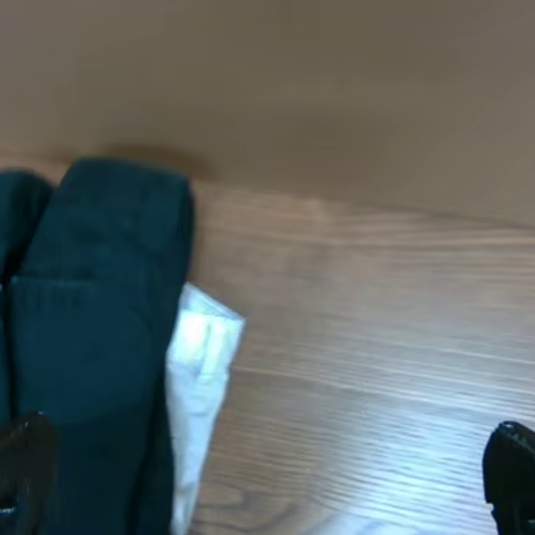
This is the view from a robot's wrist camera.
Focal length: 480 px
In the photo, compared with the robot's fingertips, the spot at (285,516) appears lower.
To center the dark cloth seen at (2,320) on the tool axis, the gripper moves 0.177 meters to the left and 0.095 meters down.
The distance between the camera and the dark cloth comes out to 0.312 meters.
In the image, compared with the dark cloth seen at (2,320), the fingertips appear lower.
